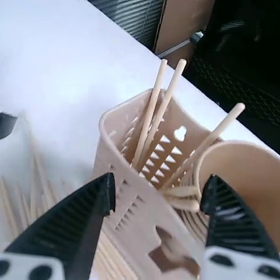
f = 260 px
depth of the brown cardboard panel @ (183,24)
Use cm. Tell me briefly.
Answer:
Close to 115.9 cm.
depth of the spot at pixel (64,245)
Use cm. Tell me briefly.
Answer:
Close to 8.3 cm.
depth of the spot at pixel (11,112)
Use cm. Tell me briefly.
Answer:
Close to 35.0 cm.
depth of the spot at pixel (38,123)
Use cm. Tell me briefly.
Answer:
Close to 35.1 cm.
